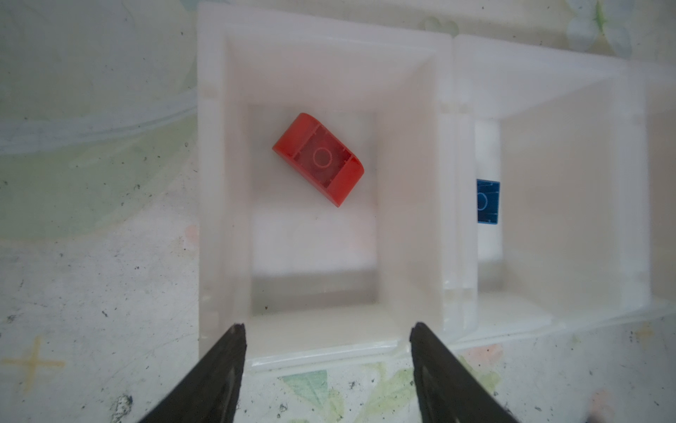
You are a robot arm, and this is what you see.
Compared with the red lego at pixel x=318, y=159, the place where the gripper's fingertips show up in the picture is lower.
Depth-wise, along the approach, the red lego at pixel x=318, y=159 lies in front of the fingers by 0.095 m.
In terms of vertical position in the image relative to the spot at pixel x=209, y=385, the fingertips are further up.
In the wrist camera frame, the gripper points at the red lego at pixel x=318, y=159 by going up.
